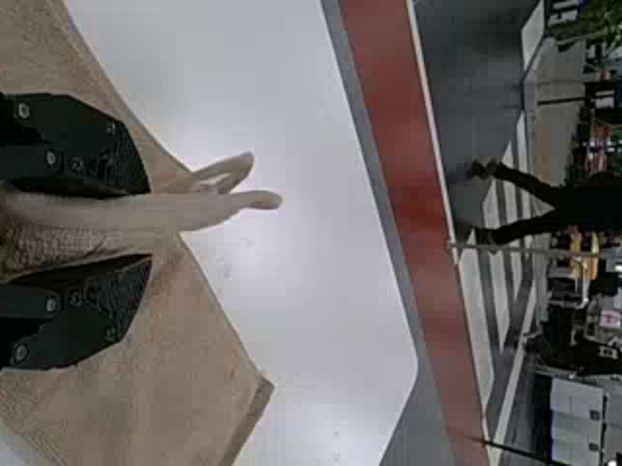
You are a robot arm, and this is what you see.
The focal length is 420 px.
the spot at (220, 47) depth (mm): 380
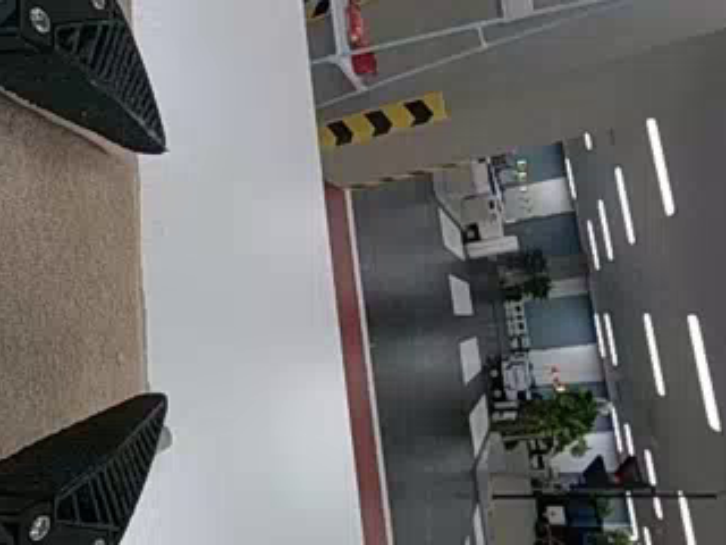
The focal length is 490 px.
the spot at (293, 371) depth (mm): 482
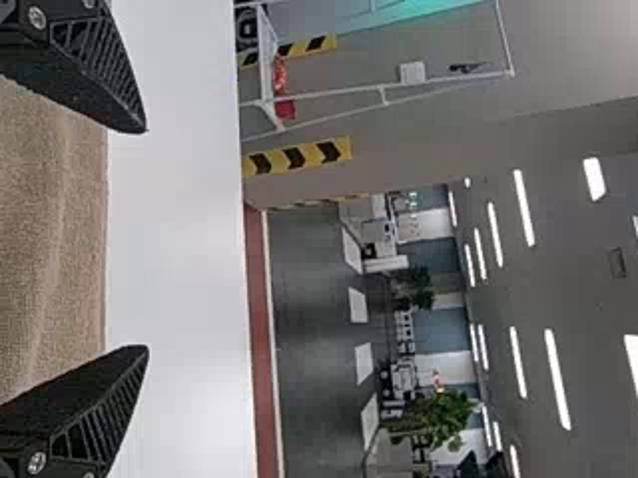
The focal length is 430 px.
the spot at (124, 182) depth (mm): 377
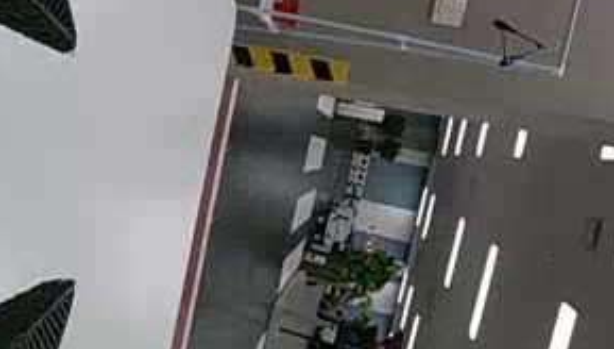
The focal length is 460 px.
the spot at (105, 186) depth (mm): 384
